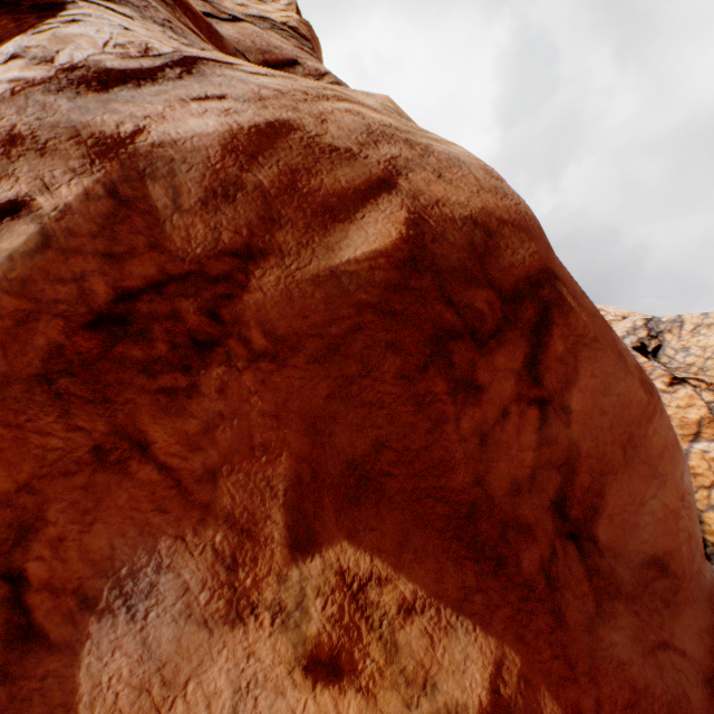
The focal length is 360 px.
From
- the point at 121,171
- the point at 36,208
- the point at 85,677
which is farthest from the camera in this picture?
the point at 121,171

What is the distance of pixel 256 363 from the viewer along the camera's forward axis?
3312 millimetres

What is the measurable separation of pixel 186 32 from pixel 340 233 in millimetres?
6117

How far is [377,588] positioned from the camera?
9.88ft

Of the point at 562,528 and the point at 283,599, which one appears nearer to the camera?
the point at 283,599

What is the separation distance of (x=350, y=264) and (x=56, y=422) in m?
2.80

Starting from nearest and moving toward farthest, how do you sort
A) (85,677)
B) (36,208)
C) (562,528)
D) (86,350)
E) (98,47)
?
1. (85,677)
2. (86,350)
3. (36,208)
4. (562,528)
5. (98,47)

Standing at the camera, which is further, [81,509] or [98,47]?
[98,47]

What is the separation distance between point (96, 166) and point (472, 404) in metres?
4.34

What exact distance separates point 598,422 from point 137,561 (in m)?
4.77

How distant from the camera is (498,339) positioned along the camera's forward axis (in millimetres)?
3832

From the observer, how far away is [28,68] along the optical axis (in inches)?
152

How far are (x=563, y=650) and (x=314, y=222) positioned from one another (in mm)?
4734

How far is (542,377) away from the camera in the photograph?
3961mm

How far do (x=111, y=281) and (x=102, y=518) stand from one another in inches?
77.0

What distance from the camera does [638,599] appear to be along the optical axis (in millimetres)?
4008

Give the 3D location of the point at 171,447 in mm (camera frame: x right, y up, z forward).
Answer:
(-1535, -751, 2949)

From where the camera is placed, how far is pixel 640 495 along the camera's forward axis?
4.31 m

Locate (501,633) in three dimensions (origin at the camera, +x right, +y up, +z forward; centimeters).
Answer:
(128, -244, 316)

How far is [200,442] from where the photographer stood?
9.91 ft

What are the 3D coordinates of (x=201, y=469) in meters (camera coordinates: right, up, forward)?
(-1.29, -0.93, 2.97)

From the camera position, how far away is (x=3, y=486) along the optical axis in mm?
2537
